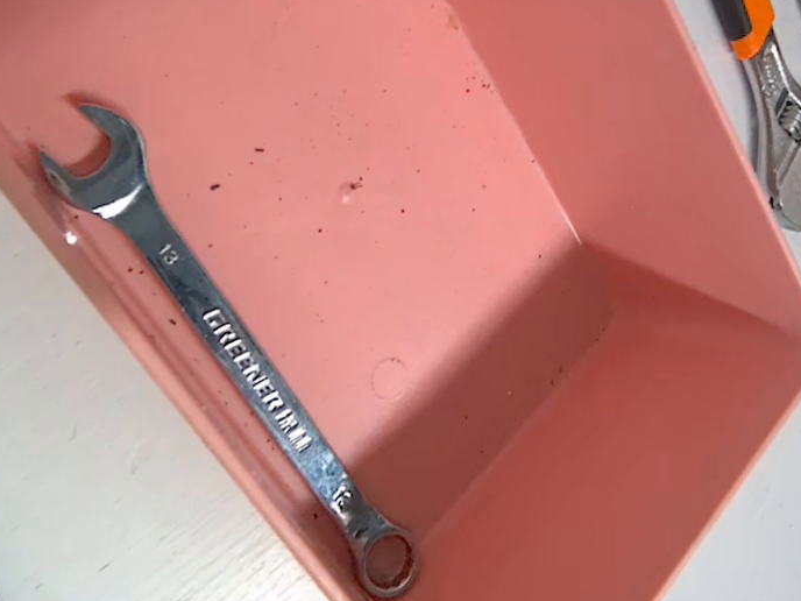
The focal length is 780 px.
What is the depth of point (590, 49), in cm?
24.1
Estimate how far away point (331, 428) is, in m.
0.249
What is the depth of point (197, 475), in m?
0.230
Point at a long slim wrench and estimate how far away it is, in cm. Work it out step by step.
Pixel: (114, 195)
Endpoints: (99, 164), (416, 572)
Size in pixels = √((416 − 99)² + (572 − 164)²) = 517 px
Actual size ≈ 15.5 cm
Depth = focal length × actual size ÷ size in pixels = 780 × 15.5 ÷ 517 = 23.4 cm
